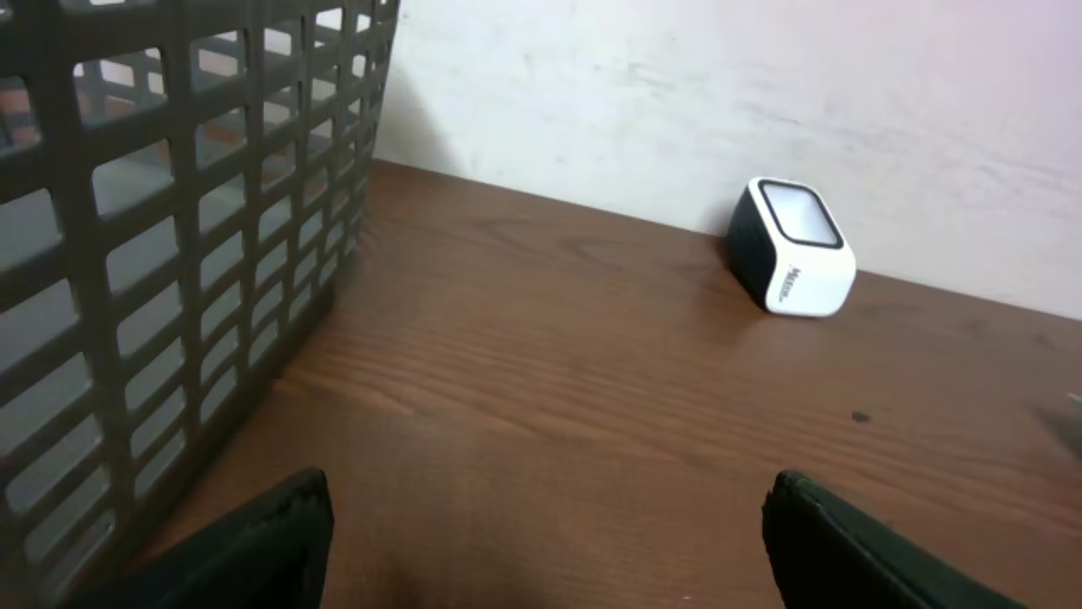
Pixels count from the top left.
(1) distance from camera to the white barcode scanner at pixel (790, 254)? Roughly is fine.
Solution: Somewhere near 48 centimetres.
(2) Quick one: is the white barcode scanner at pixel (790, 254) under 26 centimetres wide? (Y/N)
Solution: Y
